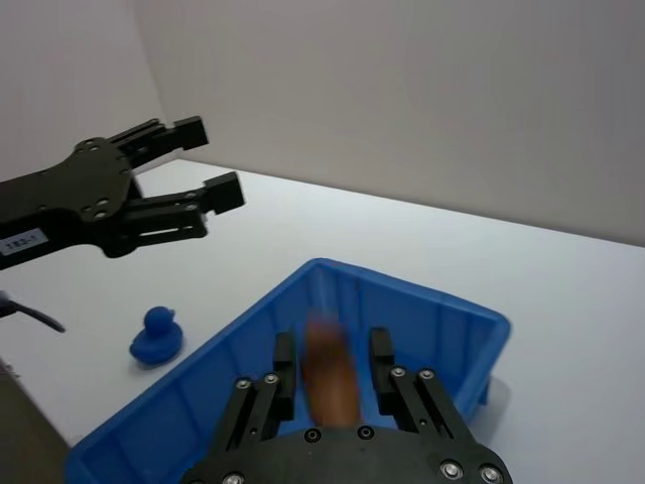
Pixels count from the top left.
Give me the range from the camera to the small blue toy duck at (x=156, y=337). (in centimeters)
It's roughly 38.4 centimeters from the lens.
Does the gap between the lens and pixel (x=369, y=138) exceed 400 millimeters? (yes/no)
yes
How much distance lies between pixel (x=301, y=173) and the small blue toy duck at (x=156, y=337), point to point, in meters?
I get 0.422 meters.
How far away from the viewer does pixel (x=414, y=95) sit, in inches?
Looks like 20.8 inches.
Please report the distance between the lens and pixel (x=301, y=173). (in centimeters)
It's about 72.4 centimeters away.
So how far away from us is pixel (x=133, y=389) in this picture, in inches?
Maybe 14.2 inches.
